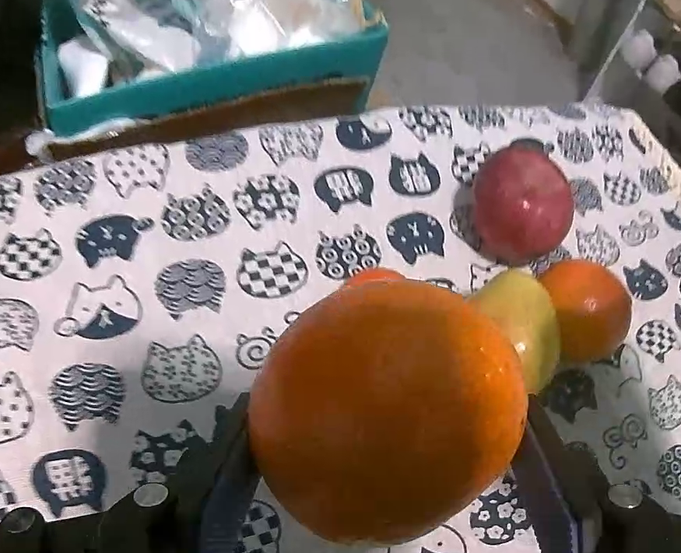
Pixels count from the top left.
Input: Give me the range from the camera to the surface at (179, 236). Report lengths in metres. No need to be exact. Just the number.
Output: 0.27
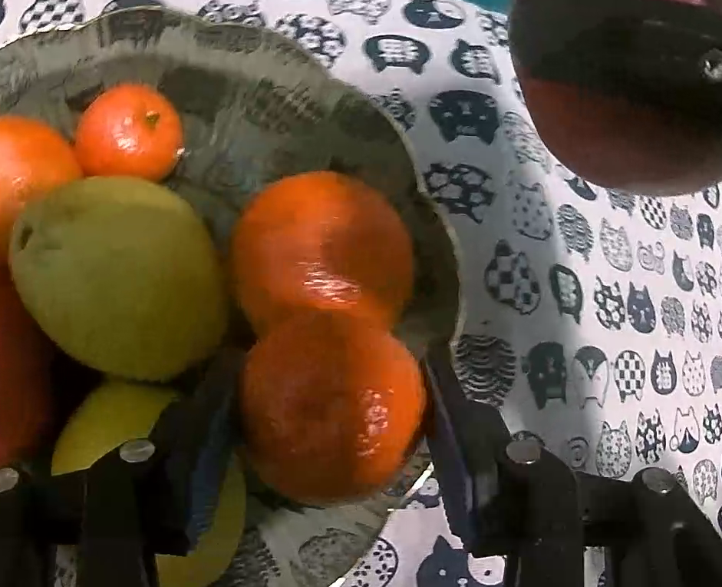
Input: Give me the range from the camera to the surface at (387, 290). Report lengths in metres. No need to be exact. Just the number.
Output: 0.16
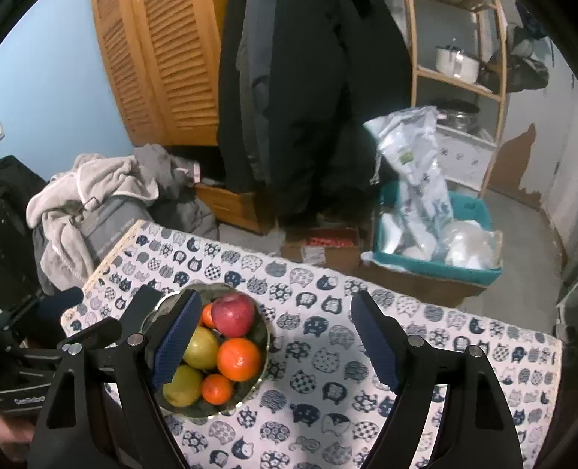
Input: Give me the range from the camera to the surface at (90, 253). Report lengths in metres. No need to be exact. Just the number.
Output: 0.46
